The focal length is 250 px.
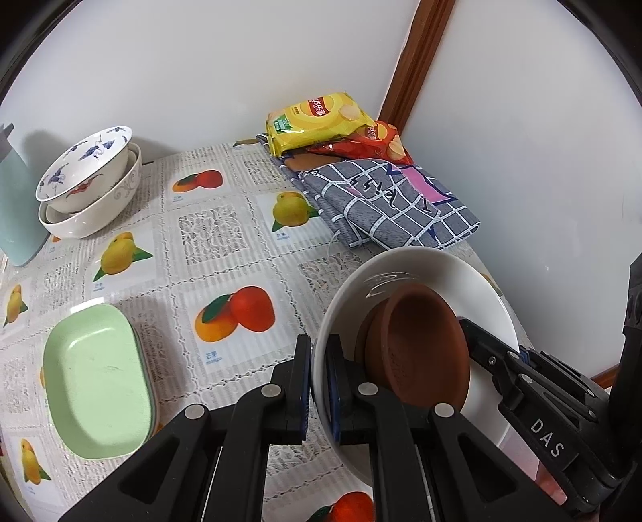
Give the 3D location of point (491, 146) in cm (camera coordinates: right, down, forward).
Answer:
(36.4, -27.8, 36.3)

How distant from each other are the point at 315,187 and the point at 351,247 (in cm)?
9.4

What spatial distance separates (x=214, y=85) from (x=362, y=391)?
19.31 inches

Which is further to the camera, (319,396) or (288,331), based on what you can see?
(288,331)

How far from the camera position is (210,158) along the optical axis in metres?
0.38

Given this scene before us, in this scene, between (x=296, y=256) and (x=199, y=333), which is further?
(x=296, y=256)

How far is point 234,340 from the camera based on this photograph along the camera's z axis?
0.23 metres

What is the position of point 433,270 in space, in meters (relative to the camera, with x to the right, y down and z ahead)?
(0.067, -0.005, 0.131)

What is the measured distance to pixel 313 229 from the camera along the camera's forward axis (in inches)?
12.91

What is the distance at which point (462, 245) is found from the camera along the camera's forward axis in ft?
1.25

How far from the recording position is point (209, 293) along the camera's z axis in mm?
247

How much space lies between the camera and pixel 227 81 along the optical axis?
315 mm

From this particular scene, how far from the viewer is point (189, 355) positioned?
0.685 ft

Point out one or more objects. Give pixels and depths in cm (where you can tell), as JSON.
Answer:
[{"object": "folded grey checked cloth", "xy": [389, 201], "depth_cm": 35.0}, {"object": "yellow snack bag", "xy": [317, 121], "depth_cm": 35.2}, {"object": "larger cream bowl", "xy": [100, 213]}, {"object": "blue-and-white patterned bowl", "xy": [84, 169]}, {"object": "table", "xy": [225, 257], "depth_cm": 27.4}, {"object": "red snack bag", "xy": [373, 145], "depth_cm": 39.8}]

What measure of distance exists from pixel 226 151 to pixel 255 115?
0.345ft

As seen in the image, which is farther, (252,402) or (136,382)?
(136,382)

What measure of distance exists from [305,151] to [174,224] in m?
0.27

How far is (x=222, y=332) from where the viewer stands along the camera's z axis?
0.23 meters
